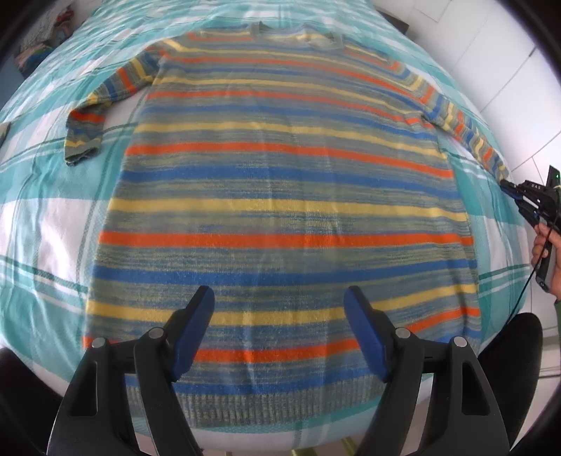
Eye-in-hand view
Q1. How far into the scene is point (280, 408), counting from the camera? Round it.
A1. approximately 0.11 m

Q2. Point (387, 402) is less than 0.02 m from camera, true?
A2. nope

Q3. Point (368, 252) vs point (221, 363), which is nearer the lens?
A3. point (221, 363)

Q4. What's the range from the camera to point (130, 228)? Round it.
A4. approximately 0.13 m

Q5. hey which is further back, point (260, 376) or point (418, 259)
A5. point (418, 259)

